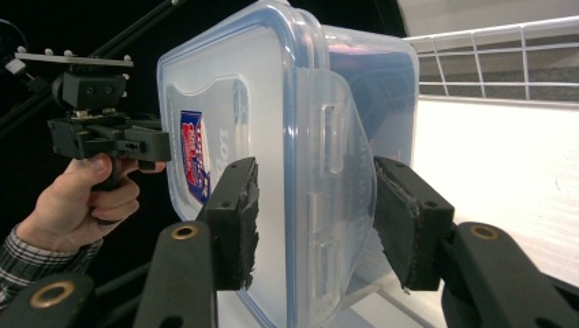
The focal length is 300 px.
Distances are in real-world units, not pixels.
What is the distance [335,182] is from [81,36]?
1.141 meters

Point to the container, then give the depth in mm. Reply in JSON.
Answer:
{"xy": [294, 157], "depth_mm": 89}

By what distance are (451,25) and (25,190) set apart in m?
1.966

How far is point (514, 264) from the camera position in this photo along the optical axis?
57 millimetres

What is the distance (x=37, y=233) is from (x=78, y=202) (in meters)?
0.070

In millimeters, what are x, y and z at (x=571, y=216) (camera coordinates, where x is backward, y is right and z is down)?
(-299, 288, 53)

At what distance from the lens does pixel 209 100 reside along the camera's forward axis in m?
0.179

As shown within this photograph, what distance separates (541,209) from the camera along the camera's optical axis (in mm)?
317

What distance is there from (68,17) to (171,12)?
1.000 feet

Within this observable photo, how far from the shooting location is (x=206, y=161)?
0.192m

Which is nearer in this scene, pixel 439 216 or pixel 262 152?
pixel 439 216

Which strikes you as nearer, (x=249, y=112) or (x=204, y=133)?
(x=249, y=112)

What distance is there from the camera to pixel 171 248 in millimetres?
61

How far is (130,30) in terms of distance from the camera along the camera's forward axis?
97.2 cm

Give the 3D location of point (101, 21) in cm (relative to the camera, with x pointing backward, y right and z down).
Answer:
(-94.4, -59.9, -46.1)

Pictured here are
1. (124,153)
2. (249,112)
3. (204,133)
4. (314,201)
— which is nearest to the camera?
(314,201)

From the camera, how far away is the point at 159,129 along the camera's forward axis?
0.929 feet

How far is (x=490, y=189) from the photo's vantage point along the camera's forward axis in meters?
0.359
